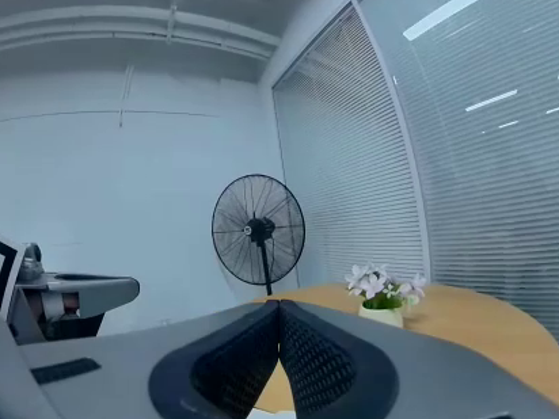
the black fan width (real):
0.71 meters
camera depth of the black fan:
1.43 meters
